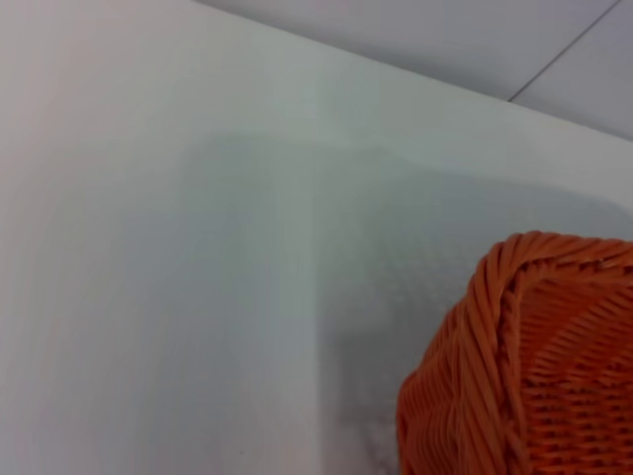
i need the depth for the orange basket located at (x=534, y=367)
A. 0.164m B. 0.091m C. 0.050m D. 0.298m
D

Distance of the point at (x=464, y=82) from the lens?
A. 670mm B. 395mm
B

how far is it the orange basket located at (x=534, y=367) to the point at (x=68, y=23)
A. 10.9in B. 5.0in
A

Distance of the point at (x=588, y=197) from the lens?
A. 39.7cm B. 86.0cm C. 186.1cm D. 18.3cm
A

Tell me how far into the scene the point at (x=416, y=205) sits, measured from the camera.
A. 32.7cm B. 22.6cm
A

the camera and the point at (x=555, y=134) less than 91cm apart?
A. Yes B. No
A

